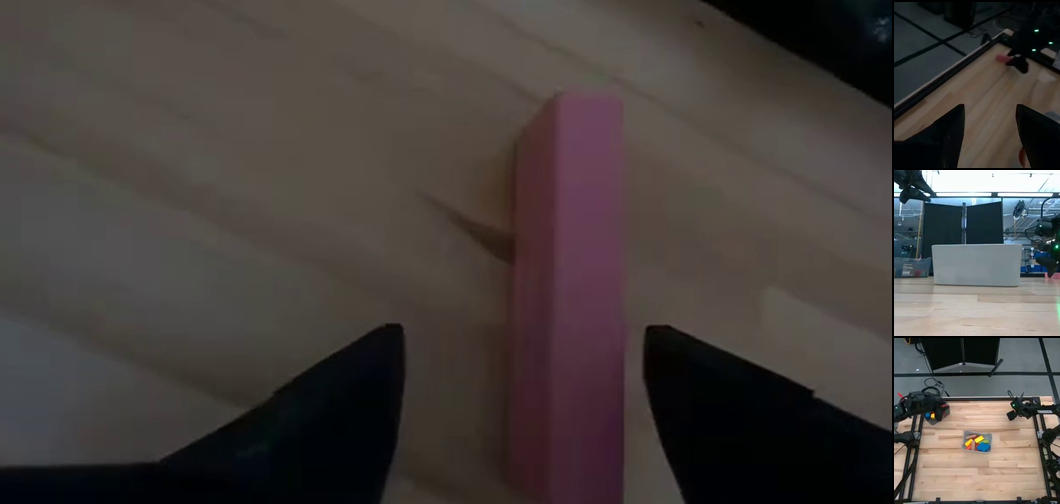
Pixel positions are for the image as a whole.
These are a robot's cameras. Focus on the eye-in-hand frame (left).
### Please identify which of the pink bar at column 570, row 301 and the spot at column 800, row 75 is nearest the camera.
the pink bar at column 570, row 301

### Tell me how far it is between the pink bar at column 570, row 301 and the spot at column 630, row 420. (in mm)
39 mm

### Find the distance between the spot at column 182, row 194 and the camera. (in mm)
117 mm

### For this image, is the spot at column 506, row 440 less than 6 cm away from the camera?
no

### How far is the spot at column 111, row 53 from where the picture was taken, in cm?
11.9 cm

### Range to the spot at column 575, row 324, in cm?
10.2 cm

